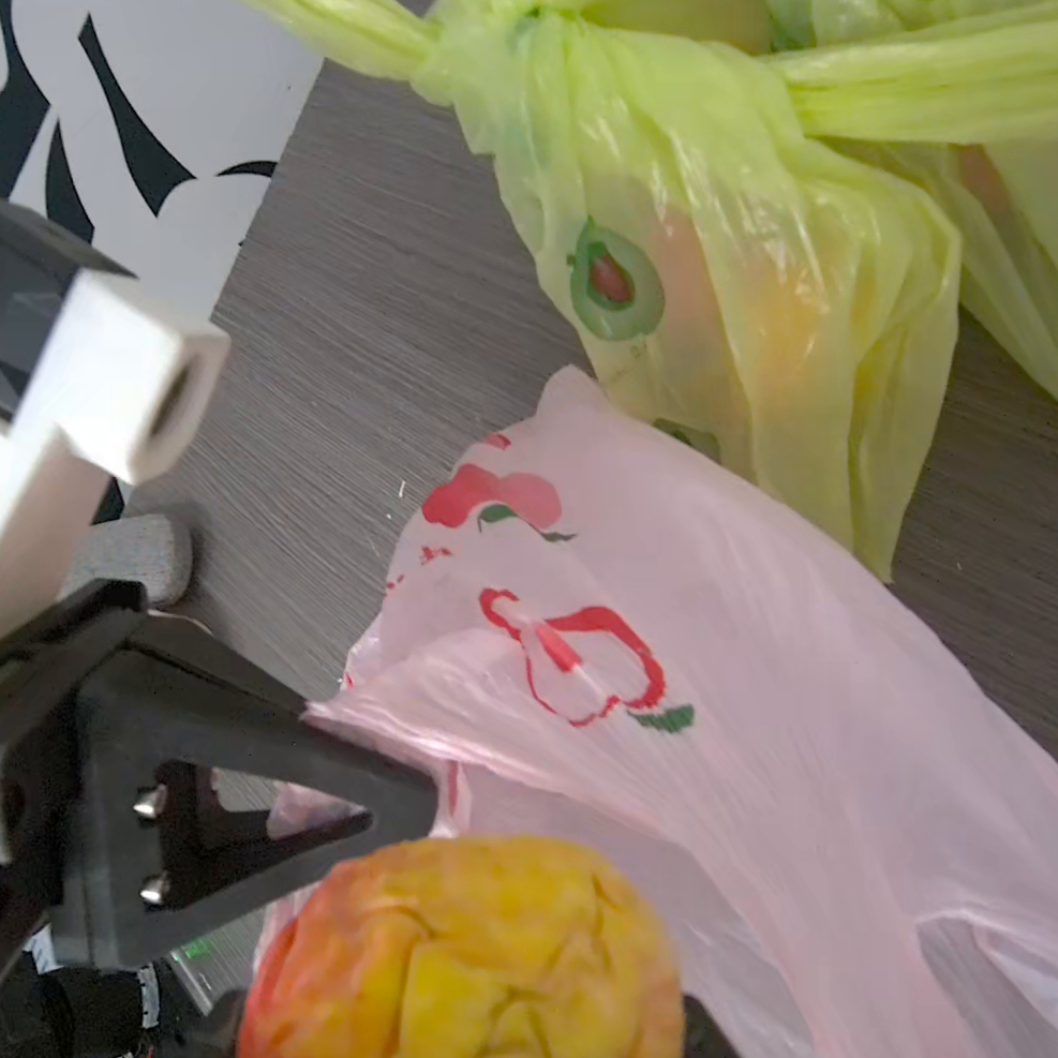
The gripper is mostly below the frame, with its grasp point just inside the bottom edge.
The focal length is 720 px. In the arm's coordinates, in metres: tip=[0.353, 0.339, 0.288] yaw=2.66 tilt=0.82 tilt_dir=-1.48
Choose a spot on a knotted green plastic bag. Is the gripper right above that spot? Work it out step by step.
Knotted green plastic bag: at (745, 192)
Where the gripper would land: (486, 1030)
Offset right in the image ~ 0.025 m
Offset up in the image ~ 0.186 m
Image right, in the arm's axes = (cos(yaw), sin(yaw)) = (cos(2.66), sin(2.66)) = (-0.886, 0.463)
Image up, in the arm's axes = (-sin(yaw), cos(yaw)) = (-0.463, -0.886)
Move = offset right * image right + offset up * image up = 0.025 * (-0.886, 0.463) + 0.186 * (-0.463, -0.886) = (-0.108, -0.153) m
Target = tip + move = (0.353, 0.339) + (-0.108, -0.153) = (0.245, 0.186) m
Length of the move = sqrt((-0.108)**2 + (-0.153)**2) = 0.187 m
Lined up (within 0.02 m)? 0.187 >= 0.02, so no
